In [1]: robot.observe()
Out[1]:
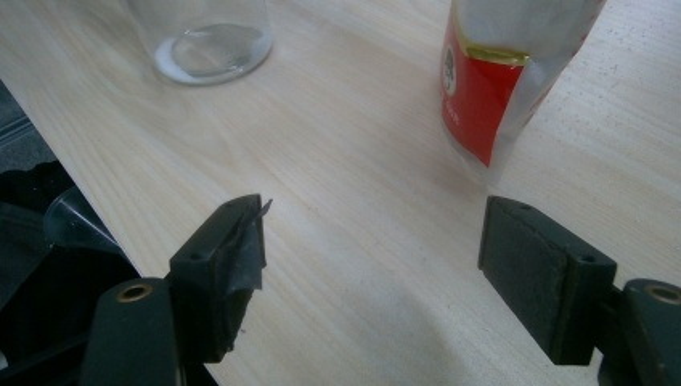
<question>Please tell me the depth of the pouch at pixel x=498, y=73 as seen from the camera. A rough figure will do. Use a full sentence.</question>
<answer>The camera is separated from the pouch at pixel x=498, y=73 by 12 cm.</answer>
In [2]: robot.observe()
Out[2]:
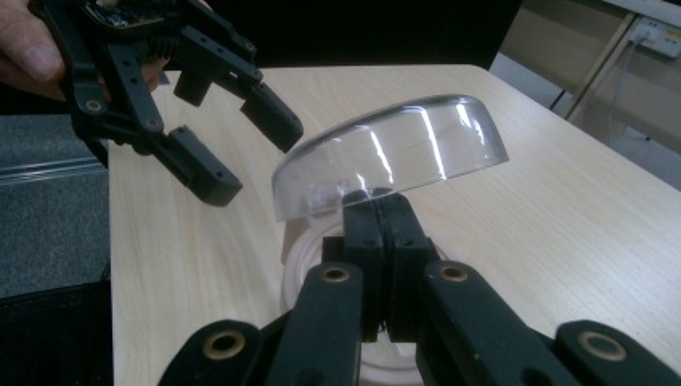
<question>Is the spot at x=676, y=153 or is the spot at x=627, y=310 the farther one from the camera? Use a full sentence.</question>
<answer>In terms of distance to the camera, between the spot at x=676, y=153 and the spot at x=627, y=310 the larger belongs to the spot at x=676, y=153.</answer>
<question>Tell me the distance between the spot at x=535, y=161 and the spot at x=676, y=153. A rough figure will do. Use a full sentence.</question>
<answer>In the real scene, the spot at x=535, y=161 and the spot at x=676, y=153 are separated by 121 cm, point to point.</answer>
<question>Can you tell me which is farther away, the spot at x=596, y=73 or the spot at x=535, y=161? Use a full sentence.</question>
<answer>Ranking the spot at x=596, y=73 and the spot at x=535, y=161 by depth, the farther comes out as the spot at x=596, y=73.</answer>
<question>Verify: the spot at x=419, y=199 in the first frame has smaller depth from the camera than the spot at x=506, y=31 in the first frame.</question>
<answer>No.</answer>
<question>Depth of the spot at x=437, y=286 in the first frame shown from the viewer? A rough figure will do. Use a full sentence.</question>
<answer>The depth of the spot at x=437, y=286 in the first frame shown is 14 cm.</answer>
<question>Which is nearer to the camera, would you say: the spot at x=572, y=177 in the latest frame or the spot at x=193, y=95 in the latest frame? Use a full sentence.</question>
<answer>Of the spot at x=572, y=177 in the latest frame and the spot at x=193, y=95 in the latest frame, nearest the camera position is the spot at x=193, y=95 in the latest frame.</answer>
